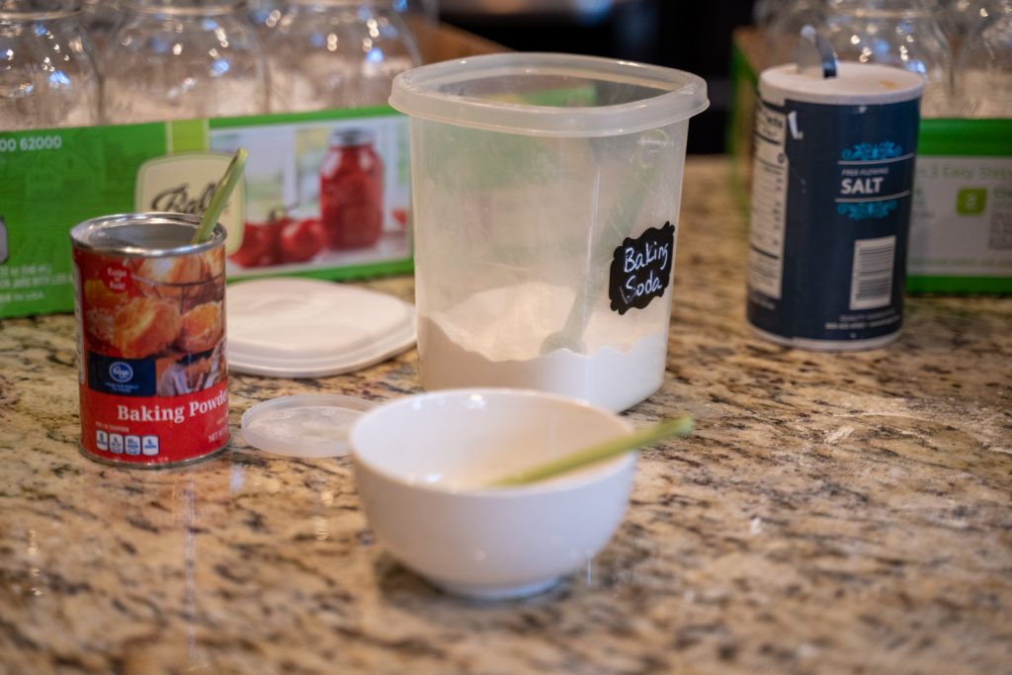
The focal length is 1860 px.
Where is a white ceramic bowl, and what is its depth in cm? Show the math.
Position in the image: (472, 516)
Edge pixels: (355, 471), (627, 502)
Span in pixels = sqrt((627 - 355)^2 + (502 - 471)^2) = 274 px
Physical span ≈ 10.4 cm
Depth = focal length * physical span / span in pixels = 1860 * 10.4 / 274 = 70.6 cm
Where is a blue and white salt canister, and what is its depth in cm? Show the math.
Position in the image: (831, 205)
Edge pixels: (818, 348), (843, 62)
Span in pixels = sqrt((843 - 818)^2 + (348 - 62)^2) = 287 px
Physical span ≈ 14.6 cm
Depth = focal length * physical span / span in pixels = 1860 * 14.6 / 287 = 94.6 cm
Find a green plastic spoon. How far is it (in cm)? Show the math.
Position in the image: (599, 452)
Edge pixels: (488, 486), (694, 421)
Span in pixels = sqrt((694 - 488)^2 + (486 - 421)^2) = 216 px
Physical span ≈ 8.2 cm
Depth = focal length * physical span / span in pixels = 1860 * 8.2 / 216 = 70.6 cm
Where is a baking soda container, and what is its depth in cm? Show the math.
Position in the image: (546, 220)
Edge pixels: (546, 53), (548, 390)
Span in pixels = sqrt((548 - 546)^2 + (390 - 53)^2) = 337 px
Physical span ≈ 15.4 cm
Depth = focal length * physical span / span in pixels = 1860 * 15.4 / 337 = 85.0 cm
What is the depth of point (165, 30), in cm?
104.1
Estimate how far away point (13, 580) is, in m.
0.73
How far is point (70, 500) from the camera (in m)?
0.79
